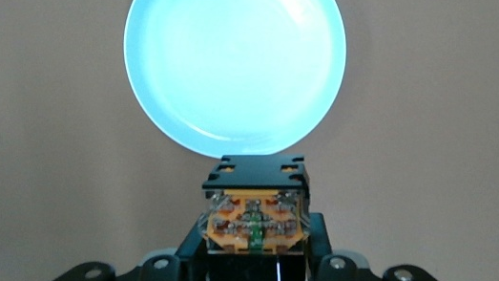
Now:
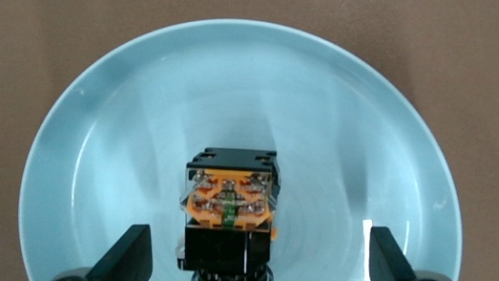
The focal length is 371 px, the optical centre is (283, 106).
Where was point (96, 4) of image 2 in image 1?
out of view
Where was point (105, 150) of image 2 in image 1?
[167, 6]
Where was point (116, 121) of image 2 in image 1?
out of view
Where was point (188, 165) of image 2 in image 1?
moved
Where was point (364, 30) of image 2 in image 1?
out of view
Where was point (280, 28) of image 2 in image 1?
out of view
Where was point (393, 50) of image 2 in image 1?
out of view
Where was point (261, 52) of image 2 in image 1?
out of view
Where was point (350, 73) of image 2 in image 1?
out of view
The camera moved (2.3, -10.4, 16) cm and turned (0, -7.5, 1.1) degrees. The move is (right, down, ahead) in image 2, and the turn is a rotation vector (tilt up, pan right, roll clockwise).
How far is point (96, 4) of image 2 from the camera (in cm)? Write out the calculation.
Match in image 1: out of view, so can't triangulate
Depth by eye ≈ 16.2 cm
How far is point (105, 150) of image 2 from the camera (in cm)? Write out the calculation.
Match in image 1: (167, 6)
Lens distortion: small
Without the rotation = (167, 6) rotated by (0, 7.5, -1.1) degrees = (217, 11)
Disparity in y = 11 - 150 = -139 px
Pixels from centre = 11 - 106 = -95 px
Depth = (focal length · move down - pixels from centre · move ahead) / disparity = (371 · (-10.4) - (-95) · 16) / (-139) = (-3858.4 - (-1520)) / (-139) = -2338.4 / (-139) = 16.8 cm
